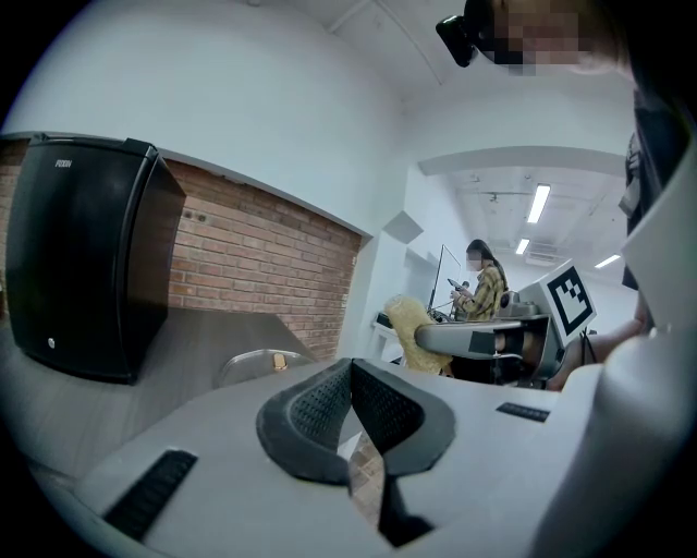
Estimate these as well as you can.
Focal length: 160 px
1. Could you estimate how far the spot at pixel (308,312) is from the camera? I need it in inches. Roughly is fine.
44
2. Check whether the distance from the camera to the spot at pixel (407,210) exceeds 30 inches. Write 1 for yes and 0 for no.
1
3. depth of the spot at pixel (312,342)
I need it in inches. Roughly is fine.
46
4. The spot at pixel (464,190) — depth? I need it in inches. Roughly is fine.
100
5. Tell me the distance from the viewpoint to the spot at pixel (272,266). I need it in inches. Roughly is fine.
35
